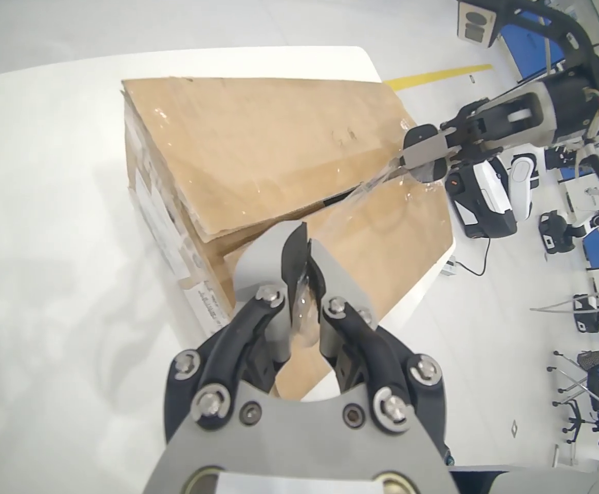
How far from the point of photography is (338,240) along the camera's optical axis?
0.20 metres

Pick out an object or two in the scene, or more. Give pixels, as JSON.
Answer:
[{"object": "clear tape strip", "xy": [369, 183]}]

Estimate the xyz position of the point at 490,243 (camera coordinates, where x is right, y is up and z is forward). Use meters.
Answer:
(1.818, 0.029, 2.284)

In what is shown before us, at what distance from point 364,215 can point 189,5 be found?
1460 mm

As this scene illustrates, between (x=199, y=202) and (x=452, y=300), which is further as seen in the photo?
(x=452, y=300)

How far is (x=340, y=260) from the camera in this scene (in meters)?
0.20

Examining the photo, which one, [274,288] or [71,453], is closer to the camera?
[274,288]

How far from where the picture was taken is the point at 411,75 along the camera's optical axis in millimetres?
2044

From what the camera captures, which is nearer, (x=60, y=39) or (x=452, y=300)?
(x=60, y=39)

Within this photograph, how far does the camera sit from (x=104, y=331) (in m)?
0.24

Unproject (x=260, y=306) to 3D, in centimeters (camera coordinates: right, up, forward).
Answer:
(-1.4, -2.1, 8.8)

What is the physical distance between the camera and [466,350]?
1.69m

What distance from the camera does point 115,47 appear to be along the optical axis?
838mm

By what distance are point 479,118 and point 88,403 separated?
0.43m

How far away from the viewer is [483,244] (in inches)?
86.44

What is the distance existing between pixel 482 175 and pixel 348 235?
210.5cm

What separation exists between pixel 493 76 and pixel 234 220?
5.45m

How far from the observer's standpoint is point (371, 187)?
231 millimetres
